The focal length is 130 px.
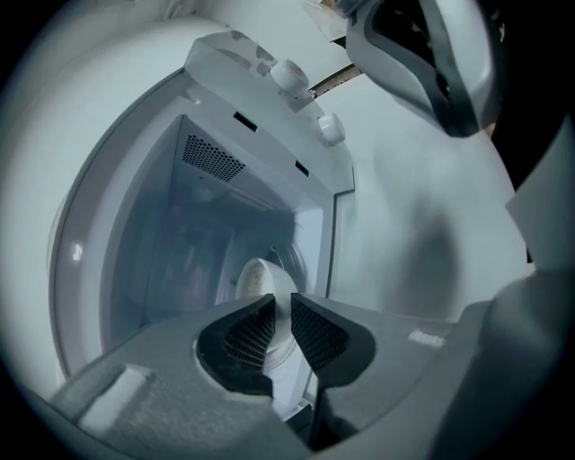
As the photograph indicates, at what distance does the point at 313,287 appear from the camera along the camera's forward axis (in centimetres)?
15.4

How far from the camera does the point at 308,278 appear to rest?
0.531ft

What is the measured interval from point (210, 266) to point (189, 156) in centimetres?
28.4

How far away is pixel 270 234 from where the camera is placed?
241 millimetres

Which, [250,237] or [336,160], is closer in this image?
[336,160]

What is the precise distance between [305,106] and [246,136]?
0.076m

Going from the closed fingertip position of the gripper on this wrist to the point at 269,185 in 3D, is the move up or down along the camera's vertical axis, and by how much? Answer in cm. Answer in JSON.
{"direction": "up", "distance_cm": 10.3}

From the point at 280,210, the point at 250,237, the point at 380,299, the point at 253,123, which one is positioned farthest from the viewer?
the point at 250,237

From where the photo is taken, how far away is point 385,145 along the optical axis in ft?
0.596

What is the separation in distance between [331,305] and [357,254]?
0.119 metres

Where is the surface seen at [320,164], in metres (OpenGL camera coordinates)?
(0.046, 0.080, -0.160)

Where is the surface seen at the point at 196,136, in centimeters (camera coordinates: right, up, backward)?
(-7.4, 7.8, -9.1)

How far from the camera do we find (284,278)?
12.7cm

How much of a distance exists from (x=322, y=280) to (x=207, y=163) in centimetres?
19.1

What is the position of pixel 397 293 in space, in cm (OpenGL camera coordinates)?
(13.5, -7.8, -12.4)

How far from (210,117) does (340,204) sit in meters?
0.210

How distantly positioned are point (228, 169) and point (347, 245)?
185mm

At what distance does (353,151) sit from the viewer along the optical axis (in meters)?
0.228

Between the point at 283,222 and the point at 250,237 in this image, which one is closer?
the point at 283,222

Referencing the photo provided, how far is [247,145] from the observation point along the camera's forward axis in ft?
0.345

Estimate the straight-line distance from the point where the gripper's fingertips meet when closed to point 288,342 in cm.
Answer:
9.9

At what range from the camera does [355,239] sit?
184 mm

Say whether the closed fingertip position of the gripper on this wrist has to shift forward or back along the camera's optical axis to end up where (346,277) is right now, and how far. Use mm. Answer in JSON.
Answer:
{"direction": "forward", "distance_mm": 65}

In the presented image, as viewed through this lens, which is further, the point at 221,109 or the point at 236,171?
the point at 236,171

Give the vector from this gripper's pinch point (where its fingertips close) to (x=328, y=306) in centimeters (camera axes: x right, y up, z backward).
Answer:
(2.1, 0.2, 3.2)

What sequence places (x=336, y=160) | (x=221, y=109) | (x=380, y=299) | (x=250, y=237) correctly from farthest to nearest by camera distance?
(x=250, y=237) → (x=336, y=160) → (x=380, y=299) → (x=221, y=109)

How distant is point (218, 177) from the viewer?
14.9 centimetres
